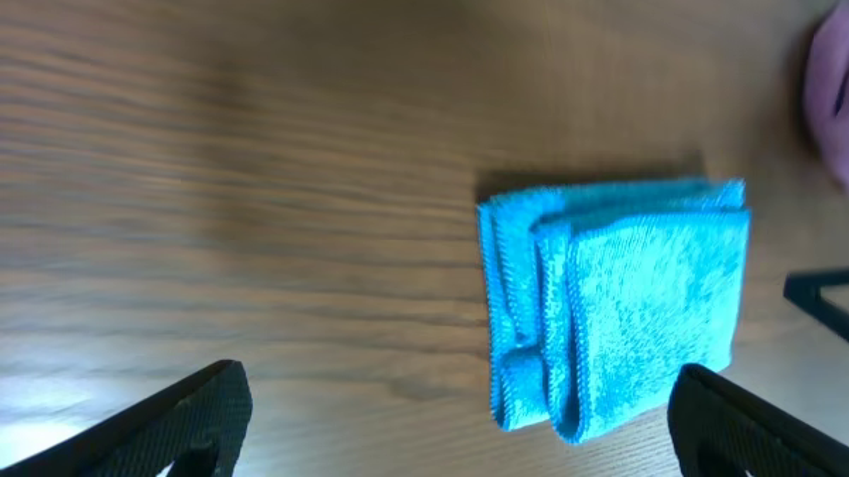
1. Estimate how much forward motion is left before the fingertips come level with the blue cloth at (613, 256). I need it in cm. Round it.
11
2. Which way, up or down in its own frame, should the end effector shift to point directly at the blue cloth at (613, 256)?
down
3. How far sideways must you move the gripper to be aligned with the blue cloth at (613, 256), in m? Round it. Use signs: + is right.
+0.07
